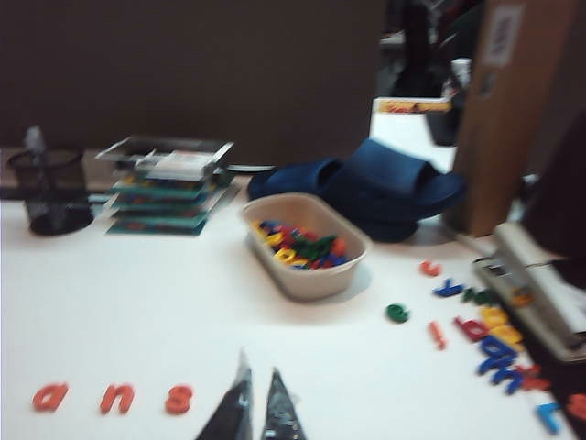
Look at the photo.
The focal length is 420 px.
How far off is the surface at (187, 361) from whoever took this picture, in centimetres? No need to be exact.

38 cm

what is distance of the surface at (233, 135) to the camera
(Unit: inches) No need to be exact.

28 in

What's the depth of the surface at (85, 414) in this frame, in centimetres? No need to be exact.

33 cm

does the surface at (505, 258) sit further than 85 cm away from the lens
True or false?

false

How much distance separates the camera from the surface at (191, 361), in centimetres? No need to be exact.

38 cm

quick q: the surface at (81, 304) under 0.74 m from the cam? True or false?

true

